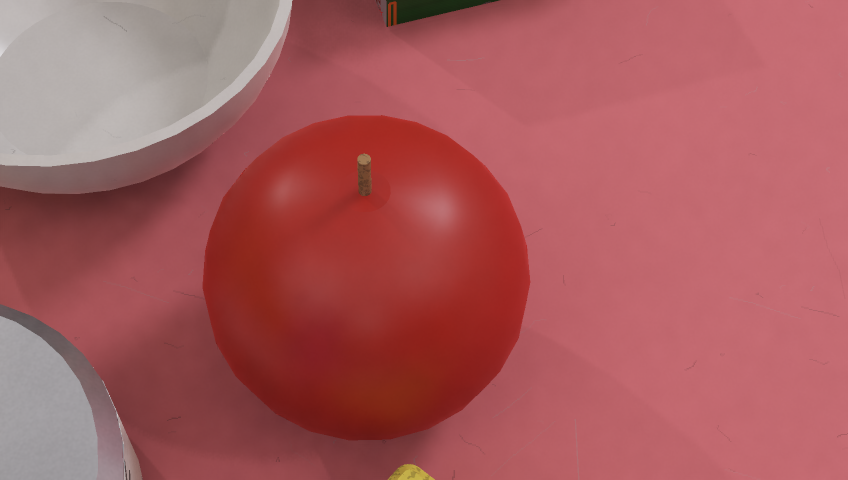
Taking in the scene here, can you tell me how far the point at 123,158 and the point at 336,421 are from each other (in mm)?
78

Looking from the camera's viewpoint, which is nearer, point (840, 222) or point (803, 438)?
point (803, 438)

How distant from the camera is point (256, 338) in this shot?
232 mm

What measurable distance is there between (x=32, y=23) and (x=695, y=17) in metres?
0.185

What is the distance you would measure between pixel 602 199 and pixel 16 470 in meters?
0.157

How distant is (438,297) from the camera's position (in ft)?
0.745

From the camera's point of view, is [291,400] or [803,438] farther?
[803,438]

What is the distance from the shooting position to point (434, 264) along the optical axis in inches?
8.96

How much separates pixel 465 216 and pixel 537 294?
6.5 cm

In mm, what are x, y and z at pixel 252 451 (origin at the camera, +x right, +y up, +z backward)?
(-38, -47, -269)

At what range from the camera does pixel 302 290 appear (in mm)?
225

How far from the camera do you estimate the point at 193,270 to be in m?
0.294

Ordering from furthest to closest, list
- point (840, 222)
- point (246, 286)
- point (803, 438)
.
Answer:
1. point (840, 222)
2. point (803, 438)
3. point (246, 286)

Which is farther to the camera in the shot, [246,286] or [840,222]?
[840,222]

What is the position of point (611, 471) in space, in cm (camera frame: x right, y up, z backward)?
(4.2, -5.2, -26.9)

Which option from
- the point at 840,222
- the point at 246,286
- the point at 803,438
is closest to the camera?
the point at 246,286

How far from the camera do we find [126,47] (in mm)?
327

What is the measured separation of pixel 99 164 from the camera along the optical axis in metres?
0.265

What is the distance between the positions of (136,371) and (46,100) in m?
0.084

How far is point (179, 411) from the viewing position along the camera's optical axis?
0.274 meters

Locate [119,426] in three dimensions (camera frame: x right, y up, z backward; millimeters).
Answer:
(-60, -37, -239)

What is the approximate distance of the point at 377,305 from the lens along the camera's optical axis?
8.82 inches
